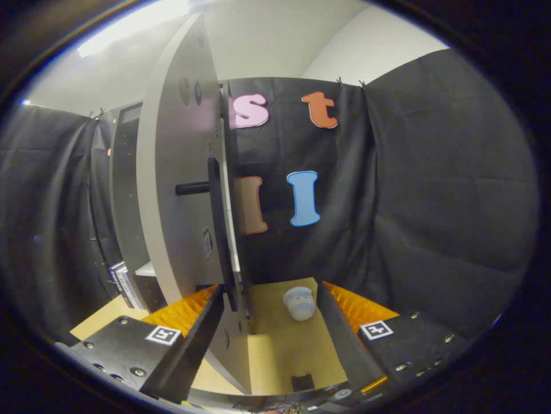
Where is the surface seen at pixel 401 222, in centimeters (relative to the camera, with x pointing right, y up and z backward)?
(57.7, -7.3, -72.0)

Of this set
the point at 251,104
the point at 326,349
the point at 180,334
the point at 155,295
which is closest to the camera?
the point at 180,334

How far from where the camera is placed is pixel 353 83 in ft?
2.660

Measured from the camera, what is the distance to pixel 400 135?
2.171 feet

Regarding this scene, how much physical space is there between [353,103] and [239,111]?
600 mm

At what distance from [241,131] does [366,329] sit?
0.843 m

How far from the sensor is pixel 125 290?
1.846 feet

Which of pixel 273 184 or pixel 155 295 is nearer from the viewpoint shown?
pixel 155 295

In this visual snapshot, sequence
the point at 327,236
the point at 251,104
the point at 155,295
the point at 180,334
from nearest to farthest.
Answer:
the point at 180,334, the point at 155,295, the point at 251,104, the point at 327,236

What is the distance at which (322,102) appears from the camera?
774 mm

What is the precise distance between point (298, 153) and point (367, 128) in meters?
0.422

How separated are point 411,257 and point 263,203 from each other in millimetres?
732

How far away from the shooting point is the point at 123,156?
446 millimetres

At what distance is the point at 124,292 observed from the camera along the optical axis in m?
0.562

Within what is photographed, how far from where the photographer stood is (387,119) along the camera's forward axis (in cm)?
70.4

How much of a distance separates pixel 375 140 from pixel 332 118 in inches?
10.17

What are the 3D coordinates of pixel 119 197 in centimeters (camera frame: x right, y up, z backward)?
(-47.3, 4.0, -42.5)

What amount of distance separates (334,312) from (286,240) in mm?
757

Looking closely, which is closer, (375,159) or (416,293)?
(416,293)

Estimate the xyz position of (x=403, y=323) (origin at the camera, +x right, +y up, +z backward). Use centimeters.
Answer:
(6.9, -6.9, -6.2)

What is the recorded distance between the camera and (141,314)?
1.800ft

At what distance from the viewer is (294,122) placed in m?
0.773
